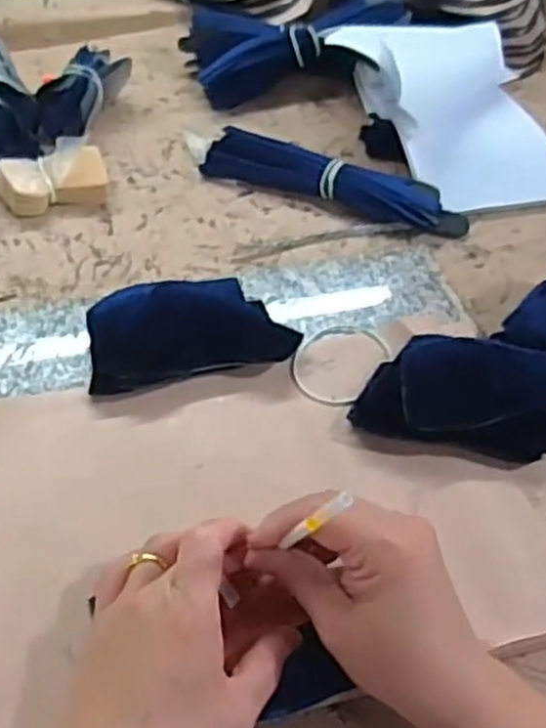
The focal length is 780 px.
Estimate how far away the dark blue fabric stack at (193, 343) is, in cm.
52.6
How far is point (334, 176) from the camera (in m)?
0.65
